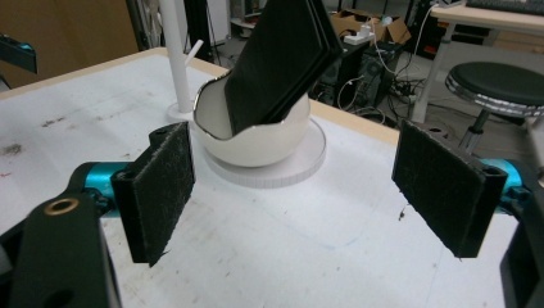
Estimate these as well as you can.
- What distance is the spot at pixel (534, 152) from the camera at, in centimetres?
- It's about 134.3 cm away.
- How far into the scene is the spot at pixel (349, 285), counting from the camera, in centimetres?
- I'd say 23.9 cm.
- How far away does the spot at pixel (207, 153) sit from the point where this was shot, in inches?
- Close to 14.0 in.
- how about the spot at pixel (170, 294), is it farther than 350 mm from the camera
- No.
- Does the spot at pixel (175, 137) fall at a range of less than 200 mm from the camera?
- Yes.
